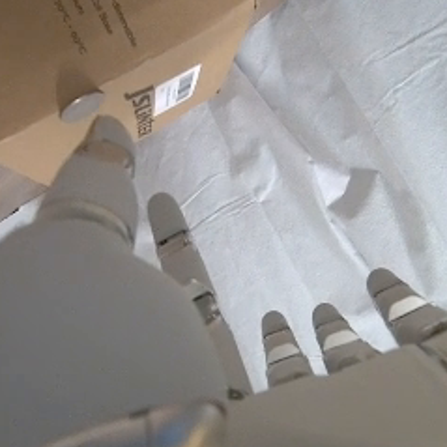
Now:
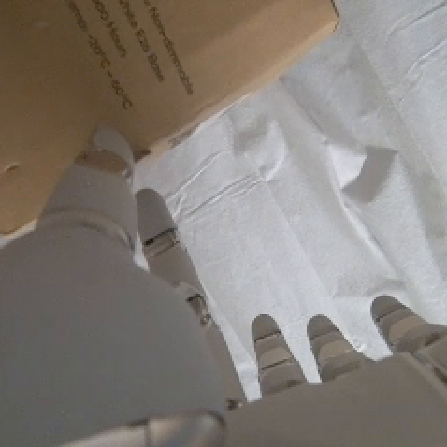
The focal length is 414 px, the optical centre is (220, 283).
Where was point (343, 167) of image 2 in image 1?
[328, 185]
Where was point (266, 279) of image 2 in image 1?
[260, 296]
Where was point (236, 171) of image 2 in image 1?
[232, 191]
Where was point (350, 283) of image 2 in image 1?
[340, 301]
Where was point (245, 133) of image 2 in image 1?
[240, 157]
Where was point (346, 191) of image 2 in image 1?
[332, 208]
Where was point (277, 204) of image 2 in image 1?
[270, 224]
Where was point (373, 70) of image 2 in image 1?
[353, 97]
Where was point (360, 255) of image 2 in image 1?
[348, 273]
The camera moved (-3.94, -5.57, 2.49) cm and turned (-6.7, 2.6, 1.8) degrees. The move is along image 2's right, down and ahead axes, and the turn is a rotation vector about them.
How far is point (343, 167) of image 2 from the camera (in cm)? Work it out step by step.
In image 1: (328, 185)
Lens distortion: small, but non-square pixels can throw off triangulation
Estimated depth ≈ 53.7 cm
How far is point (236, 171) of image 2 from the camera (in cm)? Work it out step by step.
In image 1: (232, 191)
Lens distortion: small, but non-square pixels can throw off triangulation
Estimated depth ≈ 61.0 cm
